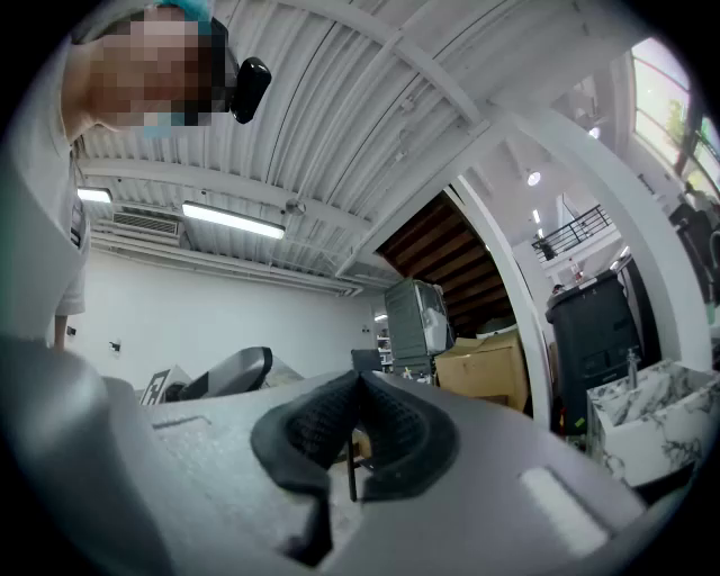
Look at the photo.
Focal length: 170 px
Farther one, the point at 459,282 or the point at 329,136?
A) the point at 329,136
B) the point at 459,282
B) the point at 459,282
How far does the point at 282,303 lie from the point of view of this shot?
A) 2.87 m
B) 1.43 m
A) 2.87 m
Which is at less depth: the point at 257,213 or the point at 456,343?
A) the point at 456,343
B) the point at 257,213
A) the point at 456,343
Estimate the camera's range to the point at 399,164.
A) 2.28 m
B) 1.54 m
B) 1.54 m
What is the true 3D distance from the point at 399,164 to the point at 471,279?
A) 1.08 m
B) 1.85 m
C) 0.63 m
B) 1.85 m
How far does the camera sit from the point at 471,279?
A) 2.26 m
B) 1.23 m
A) 2.26 m
